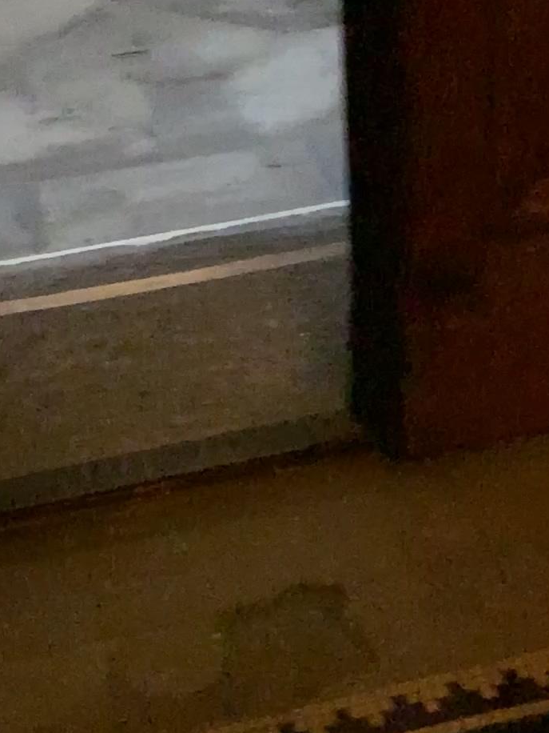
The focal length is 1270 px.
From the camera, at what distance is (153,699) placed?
1.78 meters

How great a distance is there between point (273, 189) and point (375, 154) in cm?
256

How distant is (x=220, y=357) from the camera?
2366mm

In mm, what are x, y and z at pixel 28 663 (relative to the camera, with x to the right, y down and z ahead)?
(-354, 427, 1842)

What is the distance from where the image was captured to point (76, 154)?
4.80 m

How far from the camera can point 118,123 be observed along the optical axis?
500cm

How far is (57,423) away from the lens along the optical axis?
223 cm

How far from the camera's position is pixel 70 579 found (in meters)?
1.97

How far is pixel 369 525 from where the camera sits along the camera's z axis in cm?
202

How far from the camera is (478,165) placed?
5.98 ft

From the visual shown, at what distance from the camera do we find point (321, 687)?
69.9 inches

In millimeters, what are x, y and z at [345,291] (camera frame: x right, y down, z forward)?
(127, -132, 2242)

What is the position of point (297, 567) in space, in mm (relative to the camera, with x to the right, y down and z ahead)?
(36, 309, 1960)
